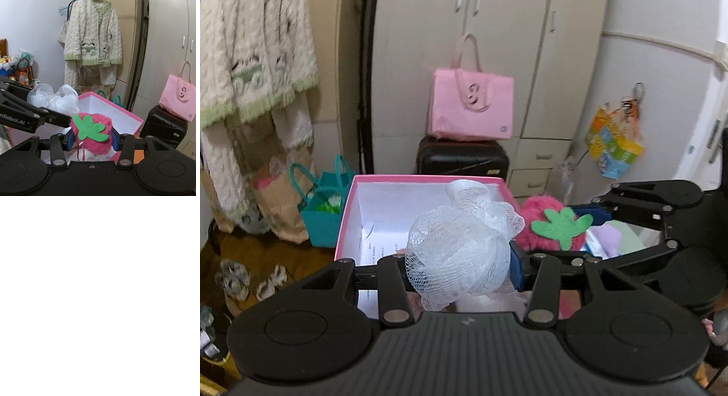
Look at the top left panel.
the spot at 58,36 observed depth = 1.225 metres.
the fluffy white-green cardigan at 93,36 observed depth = 0.823 metres.
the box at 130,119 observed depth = 0.308 metres.
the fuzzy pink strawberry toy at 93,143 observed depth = 0.117 metres.
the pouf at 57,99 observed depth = 0.152 metres.
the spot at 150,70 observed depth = 0.881 metres.
